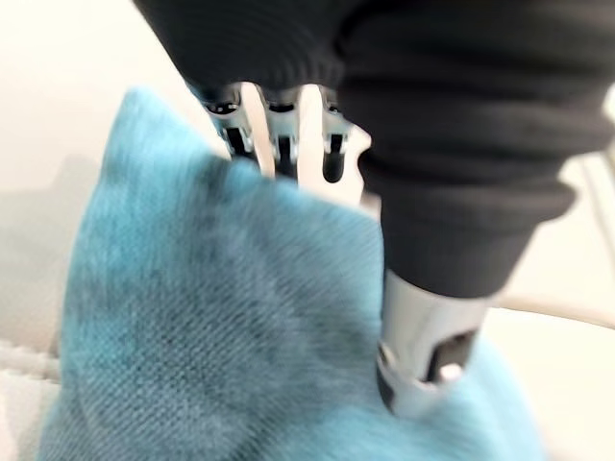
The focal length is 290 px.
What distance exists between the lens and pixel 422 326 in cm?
7.9

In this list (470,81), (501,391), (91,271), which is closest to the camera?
(470,81)

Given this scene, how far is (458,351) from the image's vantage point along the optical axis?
8.3 centimetres

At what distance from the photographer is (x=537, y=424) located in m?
0.168

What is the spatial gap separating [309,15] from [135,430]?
12.5cm

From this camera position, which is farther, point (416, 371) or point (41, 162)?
point (41, 162)

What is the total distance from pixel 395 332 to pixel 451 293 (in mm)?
21

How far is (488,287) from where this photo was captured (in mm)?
70

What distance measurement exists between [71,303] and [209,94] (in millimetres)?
90

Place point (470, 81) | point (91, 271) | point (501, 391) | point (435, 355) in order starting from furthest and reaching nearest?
point (501, 391), point (91, 271), point (435, 355), point (470, 81)

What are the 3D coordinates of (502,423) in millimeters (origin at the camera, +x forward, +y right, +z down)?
(119, 76, 75)

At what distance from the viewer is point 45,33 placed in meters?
0.120

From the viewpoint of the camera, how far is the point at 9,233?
10.1cm

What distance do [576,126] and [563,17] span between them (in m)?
0.018

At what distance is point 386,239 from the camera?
0.072 meters

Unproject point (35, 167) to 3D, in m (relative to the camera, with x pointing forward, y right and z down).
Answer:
(0.109, -0.107, -0.027)

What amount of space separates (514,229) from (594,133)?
0.069 feet

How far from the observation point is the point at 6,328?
96 millimetres

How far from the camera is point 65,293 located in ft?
0.348

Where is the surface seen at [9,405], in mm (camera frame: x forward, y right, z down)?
(93, -101, 55)

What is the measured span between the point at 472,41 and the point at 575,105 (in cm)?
2.2

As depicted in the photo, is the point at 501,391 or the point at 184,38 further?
the point at 501,391

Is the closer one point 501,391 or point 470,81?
point 470,81
